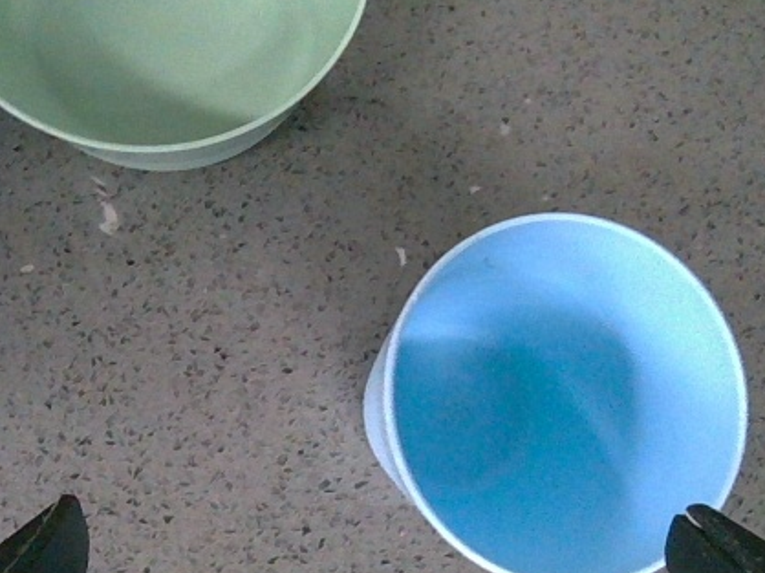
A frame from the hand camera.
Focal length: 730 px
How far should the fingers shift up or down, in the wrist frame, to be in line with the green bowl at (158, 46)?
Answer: 4.4 cm up
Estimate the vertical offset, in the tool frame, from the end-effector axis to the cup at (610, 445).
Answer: 3.7 cm down
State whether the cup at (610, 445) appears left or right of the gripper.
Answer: right
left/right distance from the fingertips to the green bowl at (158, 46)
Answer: 5.5 cm left
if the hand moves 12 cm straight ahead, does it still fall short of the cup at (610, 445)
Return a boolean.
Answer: false
